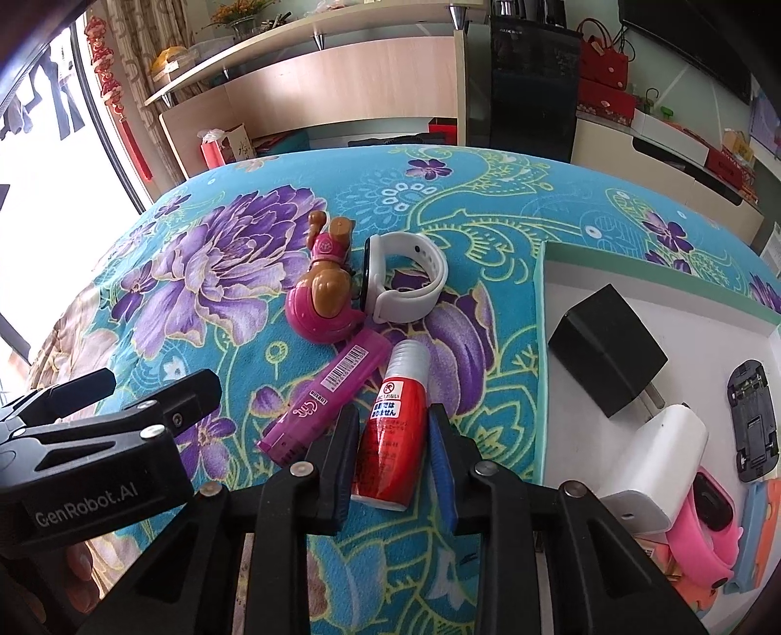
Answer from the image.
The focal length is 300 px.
Query: Which has less clearance from the photo's bottom edge, the purple tube or the white watch?
Result: The purple tube.
Query: After turning the picture upside down, would the white watch end up nearer the top edge than the purple tube?
Result: No.
